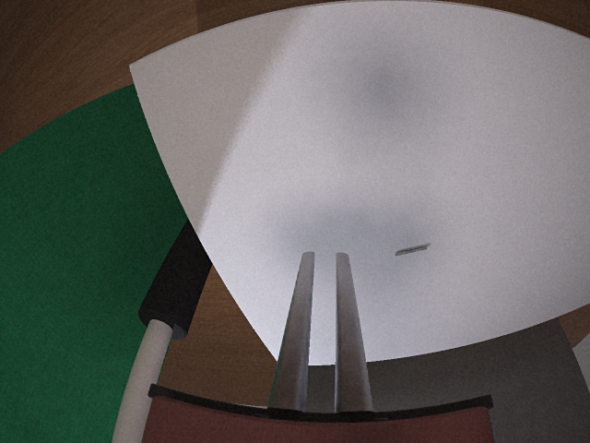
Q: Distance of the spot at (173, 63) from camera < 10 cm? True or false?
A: false
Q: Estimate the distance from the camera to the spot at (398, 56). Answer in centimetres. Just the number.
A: 14.6
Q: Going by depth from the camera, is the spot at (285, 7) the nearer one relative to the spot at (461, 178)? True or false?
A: false
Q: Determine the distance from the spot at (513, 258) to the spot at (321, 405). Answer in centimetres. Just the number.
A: 56.4
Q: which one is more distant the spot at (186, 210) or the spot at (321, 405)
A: spot at (321, 405)
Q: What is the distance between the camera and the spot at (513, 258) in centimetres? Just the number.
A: 24.9
